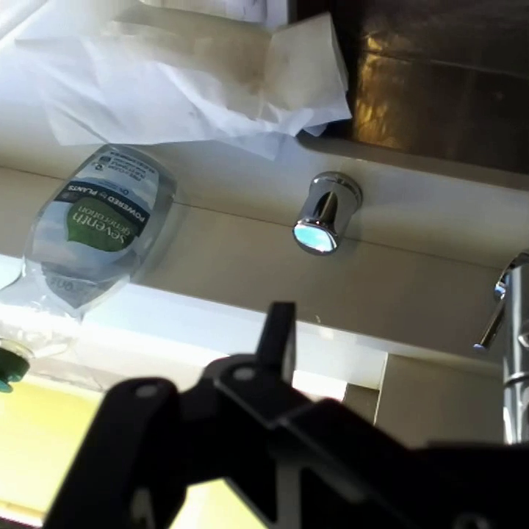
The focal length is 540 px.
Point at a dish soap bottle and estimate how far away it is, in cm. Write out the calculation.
Position in the image: (100, 221)
Edges: (29, 237), (101, 301)
Apparent span = √((101 - 29)² + (301 - 237)²) = 96 px
Actual span ≈ 7.2 cm
Distance from the camera = focal length · actual span / apparent span = 540 · 7.2 / 96 = 40.5 cm
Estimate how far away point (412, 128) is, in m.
0.471
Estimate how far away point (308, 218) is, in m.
0.432
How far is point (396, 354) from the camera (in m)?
0.466
